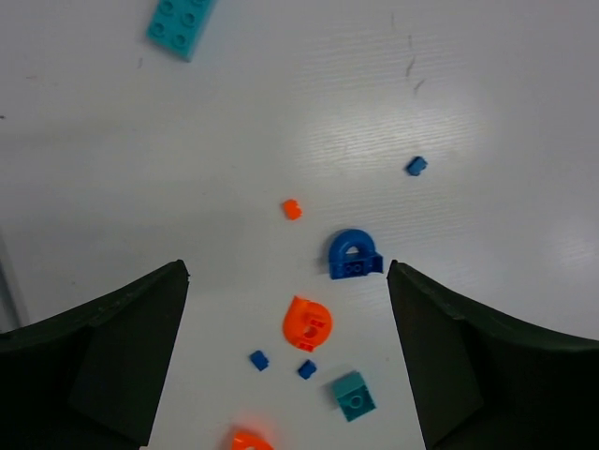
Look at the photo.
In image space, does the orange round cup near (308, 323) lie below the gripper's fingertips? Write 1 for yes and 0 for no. 1.
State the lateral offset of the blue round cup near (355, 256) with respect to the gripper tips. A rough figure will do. About 5 centimetres right.
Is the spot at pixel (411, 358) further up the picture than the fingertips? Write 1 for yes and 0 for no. 0.
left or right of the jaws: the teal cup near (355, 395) right
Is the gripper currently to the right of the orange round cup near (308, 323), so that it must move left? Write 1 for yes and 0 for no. 0
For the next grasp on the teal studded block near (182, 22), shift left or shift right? left
